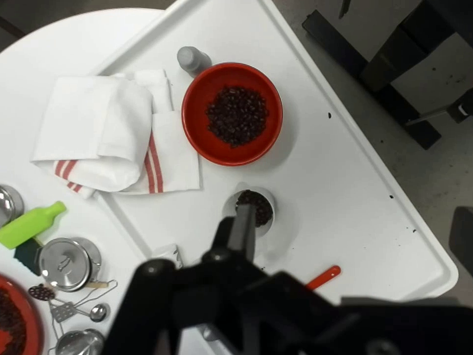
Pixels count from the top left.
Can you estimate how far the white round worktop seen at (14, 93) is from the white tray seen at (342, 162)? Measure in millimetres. 620
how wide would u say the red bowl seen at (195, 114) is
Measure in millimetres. 165
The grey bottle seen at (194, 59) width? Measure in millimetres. 51
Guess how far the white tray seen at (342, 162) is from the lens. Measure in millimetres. 619
